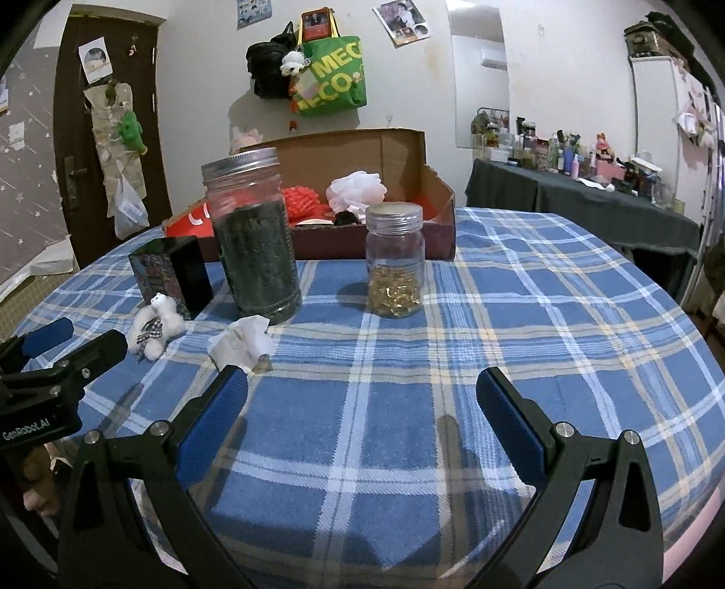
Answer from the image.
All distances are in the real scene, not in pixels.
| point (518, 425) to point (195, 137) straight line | 184.8 centimetres |
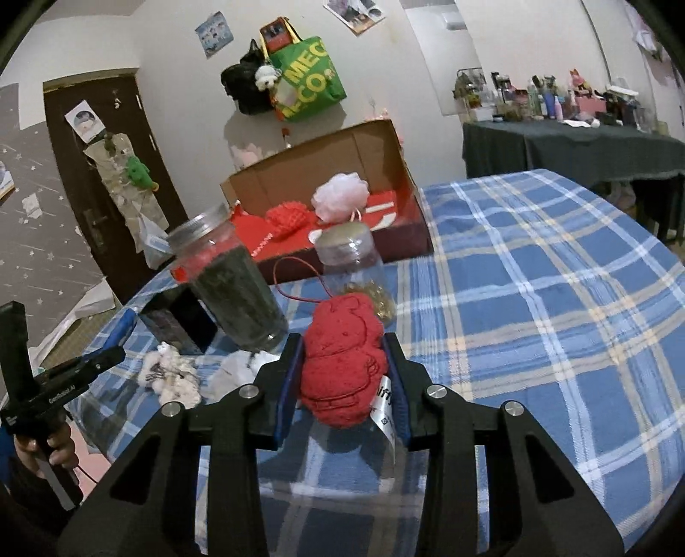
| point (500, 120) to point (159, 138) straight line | 207.2 centimetres |
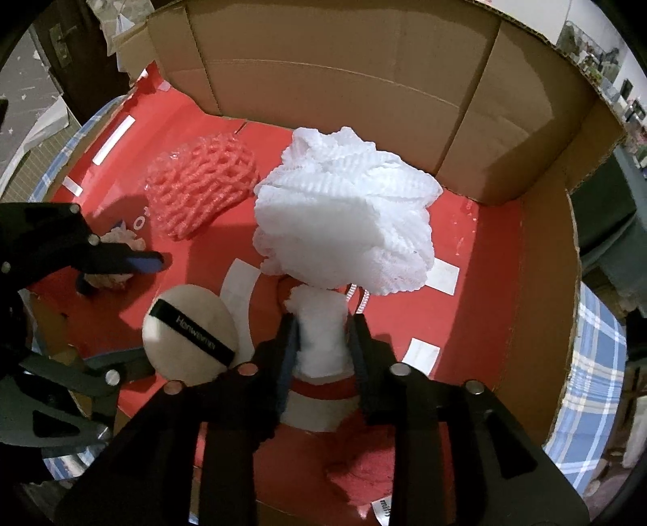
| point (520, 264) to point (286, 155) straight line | 15.7 centimetres |
